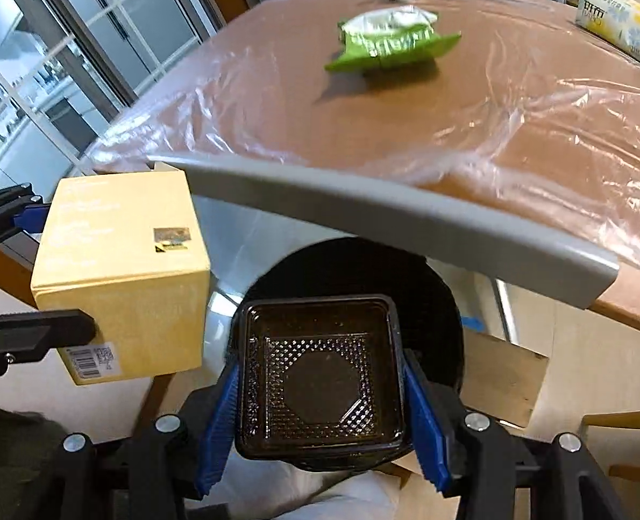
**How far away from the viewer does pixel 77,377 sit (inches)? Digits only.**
4.5

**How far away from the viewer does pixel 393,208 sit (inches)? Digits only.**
5.5

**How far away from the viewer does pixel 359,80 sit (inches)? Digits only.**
8.9

